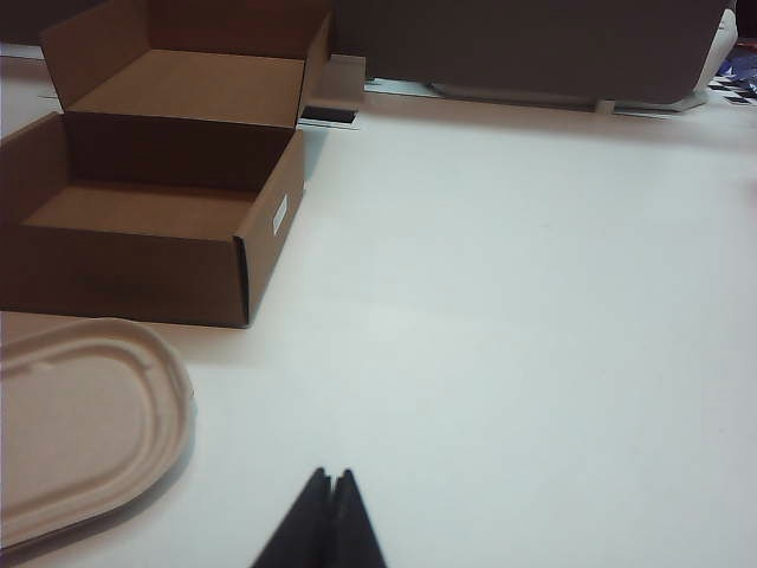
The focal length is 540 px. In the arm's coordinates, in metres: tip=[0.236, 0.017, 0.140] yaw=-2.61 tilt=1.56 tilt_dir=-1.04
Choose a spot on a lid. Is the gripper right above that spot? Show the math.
Lid: at (77, 420)
Spot straight below the gripper: below the picture
Error right in the picture ≈ -0.134 m
Error up in the picture ≈ 0.122 m
Picture right, in the arm's axes = (cos(yaw), sin(yaw)) = (cos(-2.61), sin(-2.61)) = (-0.862, -0.507)
Picture up, in the arm's axes = (-sin(yaw), cos(yaw)) = (0.507, -0.862)
Move = error right * picture right + error up * picture up = -0.134 * (-0.862, -0.507) + 0.122 * (0.507, -0.862) = (0.177, -0.037) m
Goal = tip + move = (0.236, 0.017) + (0.177, -0.037) = (0.413, -0.020) m
Length of the move = sqrt(0.177^2 + (-0.037)^2) = 0.181 m
Lined up (within 0.02 m)? 0.181 >= 0.02, so no
